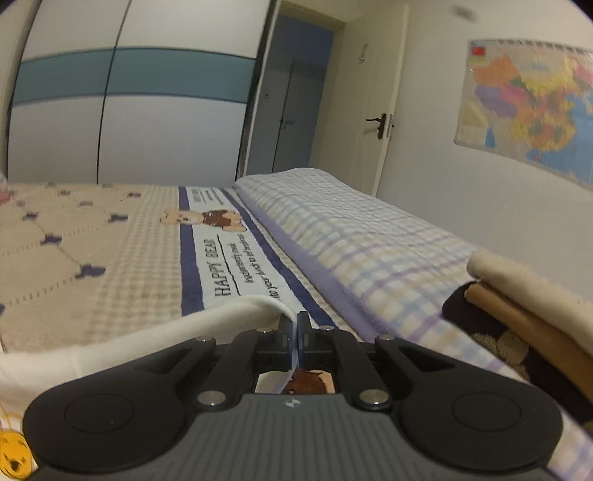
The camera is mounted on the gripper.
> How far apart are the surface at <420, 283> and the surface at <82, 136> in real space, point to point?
approx. 5.8 feet
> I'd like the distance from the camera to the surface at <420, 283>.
approx. 1.3 feet
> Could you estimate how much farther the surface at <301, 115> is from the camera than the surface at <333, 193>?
approx. 7.8 feet
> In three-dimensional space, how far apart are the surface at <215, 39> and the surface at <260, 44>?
approx. 0.9 feet
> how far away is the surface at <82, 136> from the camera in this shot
approx. 3.8 feet
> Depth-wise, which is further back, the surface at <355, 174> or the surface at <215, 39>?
the surface at <355, 174>
